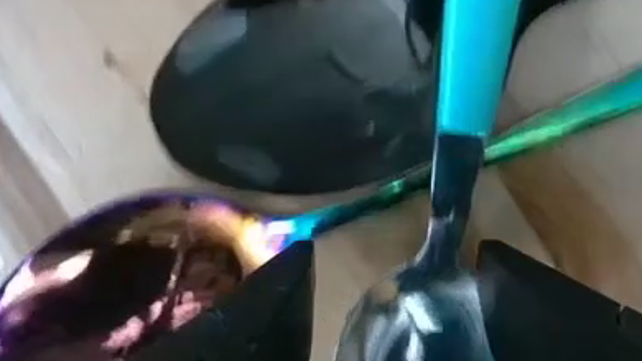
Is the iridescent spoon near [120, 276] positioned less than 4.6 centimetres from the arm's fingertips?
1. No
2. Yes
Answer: 1.
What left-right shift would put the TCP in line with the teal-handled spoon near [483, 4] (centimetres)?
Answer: Right: 1.2 centimetres
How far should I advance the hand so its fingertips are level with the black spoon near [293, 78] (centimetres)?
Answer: 1.2 centimetres
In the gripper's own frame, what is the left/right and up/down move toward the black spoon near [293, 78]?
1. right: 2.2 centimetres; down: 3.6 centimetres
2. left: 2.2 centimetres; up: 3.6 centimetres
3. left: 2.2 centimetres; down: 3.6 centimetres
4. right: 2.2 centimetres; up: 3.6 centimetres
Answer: 2.
